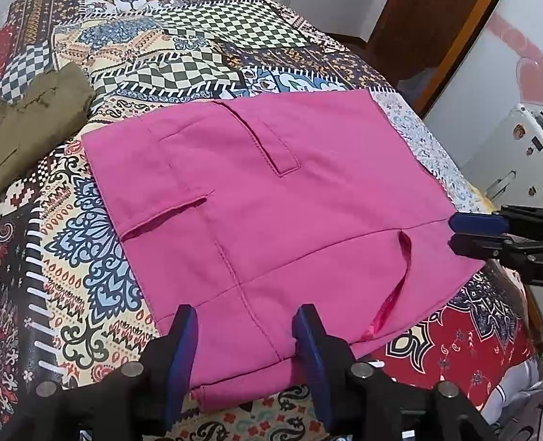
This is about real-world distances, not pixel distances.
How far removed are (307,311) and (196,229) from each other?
65mm

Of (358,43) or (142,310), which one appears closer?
(142,310)

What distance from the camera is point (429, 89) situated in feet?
3.982

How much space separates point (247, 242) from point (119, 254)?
0.070 m

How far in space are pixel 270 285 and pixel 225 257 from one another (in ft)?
0.079

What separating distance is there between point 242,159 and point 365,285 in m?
0.100

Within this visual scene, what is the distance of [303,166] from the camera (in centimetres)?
18.2

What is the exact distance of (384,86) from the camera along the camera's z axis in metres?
0.434

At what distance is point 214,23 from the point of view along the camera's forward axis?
45.7cm

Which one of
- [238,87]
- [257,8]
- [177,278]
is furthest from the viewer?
[257,8]

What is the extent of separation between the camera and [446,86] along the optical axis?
1.156m

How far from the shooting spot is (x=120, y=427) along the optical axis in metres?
0.049

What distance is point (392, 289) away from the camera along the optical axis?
141 mm

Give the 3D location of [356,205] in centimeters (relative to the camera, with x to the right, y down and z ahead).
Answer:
(5.1, -0.9, 17.4)

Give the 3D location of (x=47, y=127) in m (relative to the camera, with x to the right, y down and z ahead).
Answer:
(-0.194, -0.087, 0.198)

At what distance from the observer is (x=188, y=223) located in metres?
0.141

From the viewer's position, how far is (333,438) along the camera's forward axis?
94 millimetres

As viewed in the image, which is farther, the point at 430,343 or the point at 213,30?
the point at 213,30

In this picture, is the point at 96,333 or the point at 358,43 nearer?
the point at 96,333

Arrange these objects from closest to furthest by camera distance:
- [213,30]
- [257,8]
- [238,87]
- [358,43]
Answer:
[238,87]
[213,30]
[257,8]
[358,43]

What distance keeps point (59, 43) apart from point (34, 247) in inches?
15.00

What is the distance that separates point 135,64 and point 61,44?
0.154m

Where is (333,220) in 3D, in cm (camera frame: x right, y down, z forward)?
(3.4, 0.0, 16.0)
